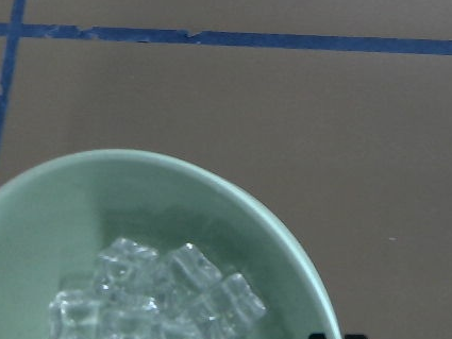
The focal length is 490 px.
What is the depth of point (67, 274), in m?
0.203
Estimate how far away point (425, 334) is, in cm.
29.9
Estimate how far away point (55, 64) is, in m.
0.353
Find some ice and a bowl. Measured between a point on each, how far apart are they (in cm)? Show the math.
Ice: pixel (74, 309), depth ≈ 20.0 cm
Bowl: pixel (38, 232), depth ≈ 19.8 cm
Gap across the image ≈ 3.5 cm
Depth gap = 20.0 − 19.8 = 0.2 cm
Distance = √(gap across the image² + depth gap²) = √(3.5² + 0.2²) = 3.5 cm
